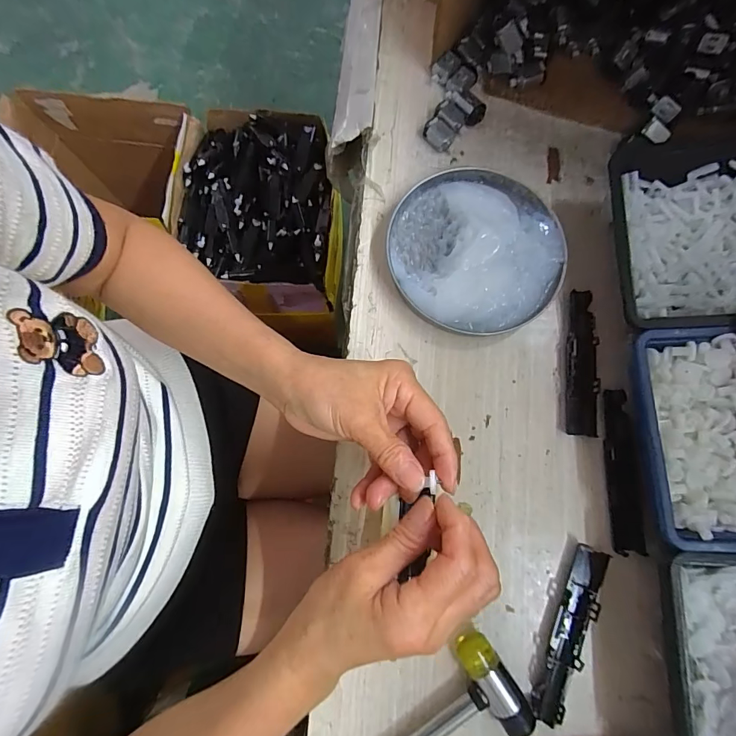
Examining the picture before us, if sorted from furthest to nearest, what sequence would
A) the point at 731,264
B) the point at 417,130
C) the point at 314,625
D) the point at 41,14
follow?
the point at 41,14
the point at 417,130
the point at 731,264
the point at 314,625

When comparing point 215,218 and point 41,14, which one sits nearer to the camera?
point 215,218

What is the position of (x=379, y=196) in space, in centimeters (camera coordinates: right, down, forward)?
(1.0, -15.2, 36.7)

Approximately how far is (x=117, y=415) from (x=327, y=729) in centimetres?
25.4

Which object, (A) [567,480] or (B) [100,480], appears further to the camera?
(A) [567,480]

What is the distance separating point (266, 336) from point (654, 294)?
29.5 cm

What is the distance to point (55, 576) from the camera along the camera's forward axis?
20.2 cm

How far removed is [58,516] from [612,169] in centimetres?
43.3

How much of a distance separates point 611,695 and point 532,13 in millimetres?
568

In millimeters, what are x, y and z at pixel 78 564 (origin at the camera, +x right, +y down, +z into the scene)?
(-148, 101, 212)

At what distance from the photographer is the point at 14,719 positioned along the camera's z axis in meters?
0.19

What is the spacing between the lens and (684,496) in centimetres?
27.4

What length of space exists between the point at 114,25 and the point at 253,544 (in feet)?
5.13

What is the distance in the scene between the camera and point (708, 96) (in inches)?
14.28

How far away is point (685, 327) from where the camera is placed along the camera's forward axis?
29.2cm

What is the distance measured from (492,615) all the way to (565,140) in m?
0.41

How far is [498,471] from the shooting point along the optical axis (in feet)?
1.06

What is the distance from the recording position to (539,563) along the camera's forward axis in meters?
0.31

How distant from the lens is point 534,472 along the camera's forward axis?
0.32 meters

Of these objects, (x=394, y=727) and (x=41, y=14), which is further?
(x=41, y=14)

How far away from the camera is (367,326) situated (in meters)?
0.34

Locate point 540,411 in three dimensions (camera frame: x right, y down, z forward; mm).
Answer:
(139, 35, 333)

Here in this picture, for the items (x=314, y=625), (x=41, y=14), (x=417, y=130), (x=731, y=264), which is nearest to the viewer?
(x=314, y=625)
